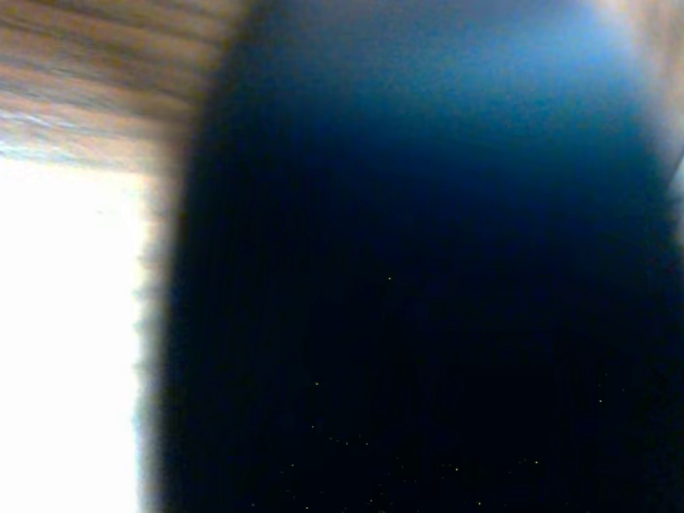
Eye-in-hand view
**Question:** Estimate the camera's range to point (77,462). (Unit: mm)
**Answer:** 132

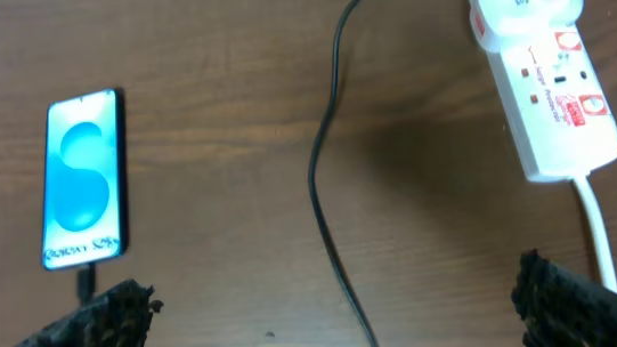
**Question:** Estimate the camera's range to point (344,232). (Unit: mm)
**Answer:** 289

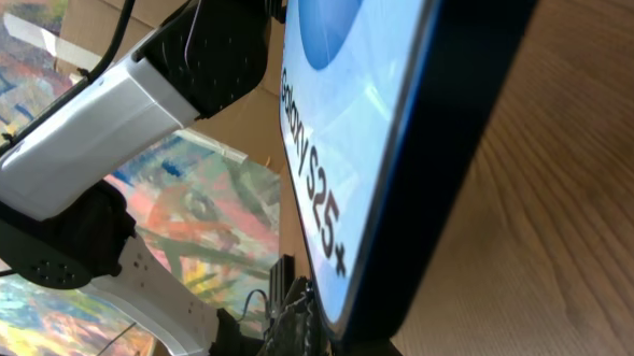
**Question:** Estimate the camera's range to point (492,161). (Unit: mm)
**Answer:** 381

